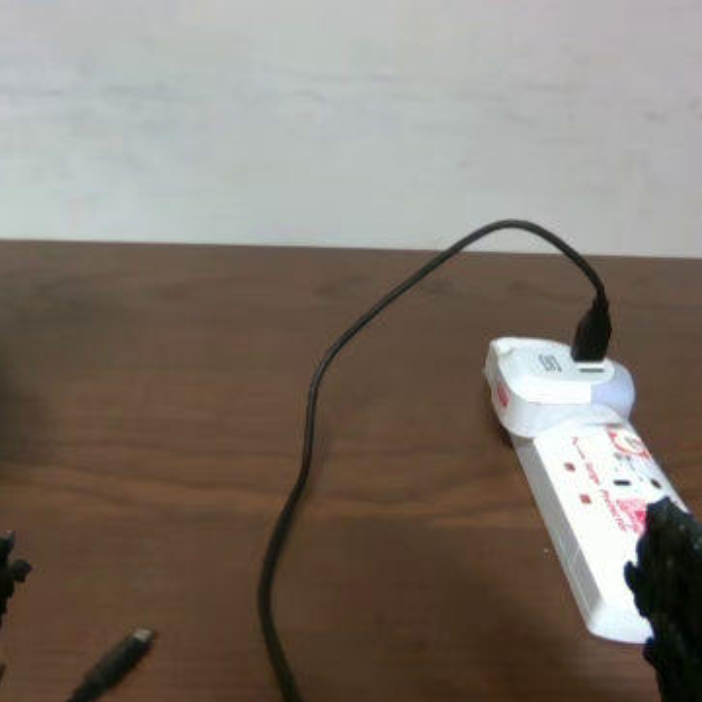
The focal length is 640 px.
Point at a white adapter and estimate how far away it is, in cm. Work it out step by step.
Position in the image: (564, 400)
Opposite edges: (537, 504), (650, 456)
Apparent span = √((650 - 537)² + (504 - 456)²) = 123 px
Physical span ≈ 6.3 cm
Distance from the camera = focal length × physical span / apparent span = 640 × 6.3 / 123 = 32.8 cm
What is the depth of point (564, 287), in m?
0.543
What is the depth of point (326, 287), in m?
0.540
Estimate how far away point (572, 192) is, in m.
0.571
